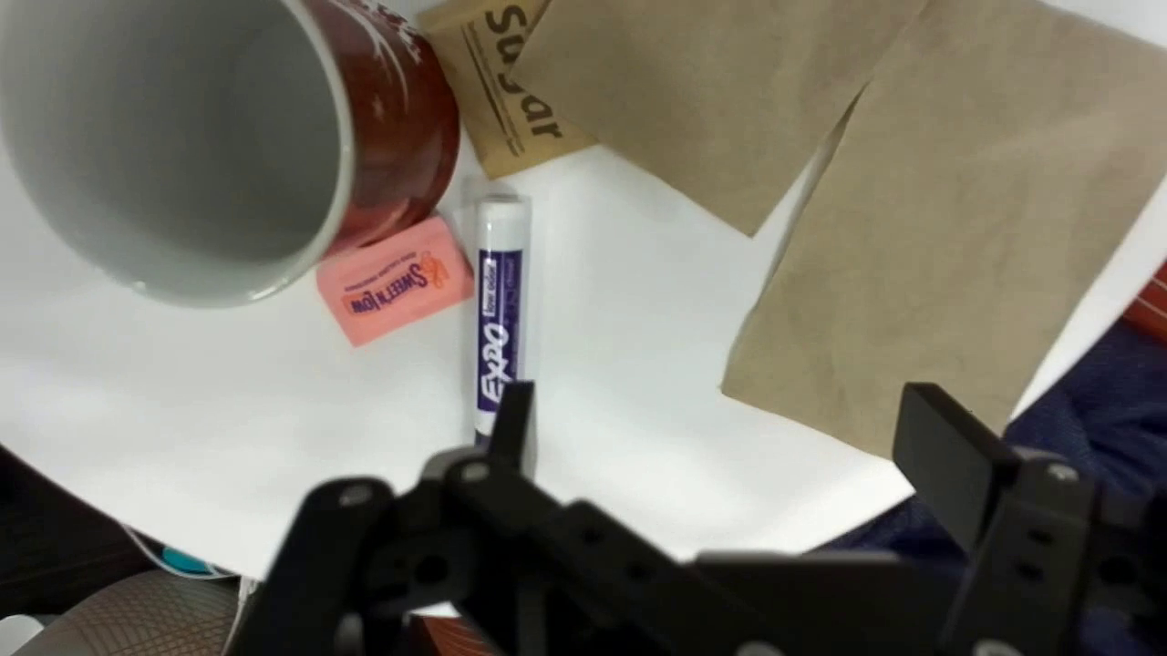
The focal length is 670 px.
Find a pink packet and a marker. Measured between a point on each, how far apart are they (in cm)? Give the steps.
Pink packet: at (395, 281), depth ≈ 26.0 cm
Marker: at (504, 210), depth ≈ 24.9 cm
Offset in the image plane ≈ 5.1 cm
Depth offset = 26.0 - 24.9 = 1.1 cm
Total distance = √(offset in the image plane² + depth offset²) = √(5.1² + 1.1²) = 5.2 cm
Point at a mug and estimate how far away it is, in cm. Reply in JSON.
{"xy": [232, 133], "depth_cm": 23.1}
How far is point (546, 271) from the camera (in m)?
0.263
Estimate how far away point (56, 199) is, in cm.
16.6
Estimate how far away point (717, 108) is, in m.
0.239
